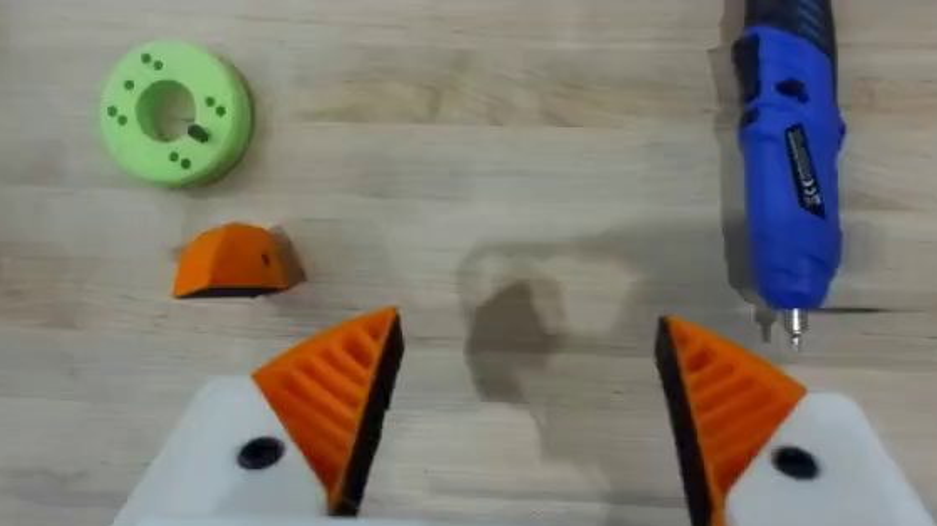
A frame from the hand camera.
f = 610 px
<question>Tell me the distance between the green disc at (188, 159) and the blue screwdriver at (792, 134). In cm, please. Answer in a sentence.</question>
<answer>The blue screwdriver at (792, 134) lies at a distance from the green disc at (188, 159) of about 35 cm.</answer>
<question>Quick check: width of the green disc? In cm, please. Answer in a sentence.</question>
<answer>The width of the green disc is 9 cm.</answer>
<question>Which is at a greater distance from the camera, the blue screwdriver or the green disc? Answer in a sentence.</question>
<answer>Between the blue screwdriver and the green disc, the greater distance from the camera belongs to the green disc.</answer>
